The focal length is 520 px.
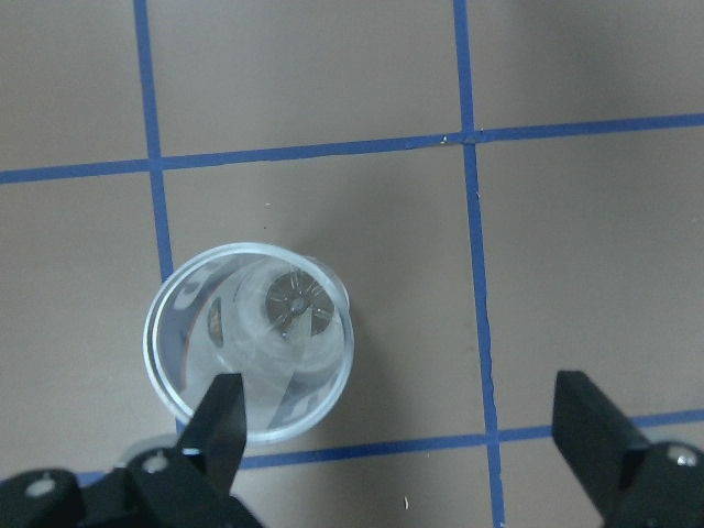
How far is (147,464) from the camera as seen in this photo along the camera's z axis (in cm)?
9.8

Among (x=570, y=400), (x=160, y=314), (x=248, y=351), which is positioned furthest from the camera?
(x=248, y=351)

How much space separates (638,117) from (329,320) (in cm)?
29.6

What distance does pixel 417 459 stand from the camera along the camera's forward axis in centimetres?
40.6

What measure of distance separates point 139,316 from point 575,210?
1.157 ft

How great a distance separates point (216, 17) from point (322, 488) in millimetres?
377

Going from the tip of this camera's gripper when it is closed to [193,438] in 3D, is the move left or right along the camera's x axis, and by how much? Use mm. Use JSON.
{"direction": "left", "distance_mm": 48}

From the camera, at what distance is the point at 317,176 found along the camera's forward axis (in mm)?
402

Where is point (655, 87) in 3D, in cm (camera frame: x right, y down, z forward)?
(23.6, -14.0, 41.2)

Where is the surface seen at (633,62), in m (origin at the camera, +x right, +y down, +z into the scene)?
(0.218, -0.160, 0.411)

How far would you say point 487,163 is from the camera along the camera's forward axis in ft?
1.335

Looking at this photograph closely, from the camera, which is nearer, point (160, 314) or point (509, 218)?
point (160, 314)

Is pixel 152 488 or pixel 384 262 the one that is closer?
pixel 152 488

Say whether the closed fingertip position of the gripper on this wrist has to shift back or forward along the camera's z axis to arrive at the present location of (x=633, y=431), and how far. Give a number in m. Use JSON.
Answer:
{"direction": "back", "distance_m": 0.047}

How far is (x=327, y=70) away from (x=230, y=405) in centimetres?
32.8

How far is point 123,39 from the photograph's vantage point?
39.5 cm

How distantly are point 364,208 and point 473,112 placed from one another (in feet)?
0.377

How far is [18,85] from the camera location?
15.44 inches

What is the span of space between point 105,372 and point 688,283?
1.531ft

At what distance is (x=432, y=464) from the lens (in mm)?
406

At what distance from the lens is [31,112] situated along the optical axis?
1.289 ft

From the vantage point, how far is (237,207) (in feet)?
1.311

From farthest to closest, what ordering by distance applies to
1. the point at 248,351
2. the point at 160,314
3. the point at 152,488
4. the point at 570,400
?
1. the point at 248,351
2. the point at 160,314
3. the point at 570,400
4. the point at 152,488

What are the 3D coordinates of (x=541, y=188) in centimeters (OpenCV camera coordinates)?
(14.3, -5.8, 40.9)

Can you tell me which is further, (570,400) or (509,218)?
(509,218)

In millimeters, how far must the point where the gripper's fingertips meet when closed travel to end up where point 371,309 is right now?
245

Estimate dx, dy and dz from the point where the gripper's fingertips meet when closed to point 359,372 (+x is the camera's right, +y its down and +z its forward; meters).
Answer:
(-0.013, 0.048, 0.245)
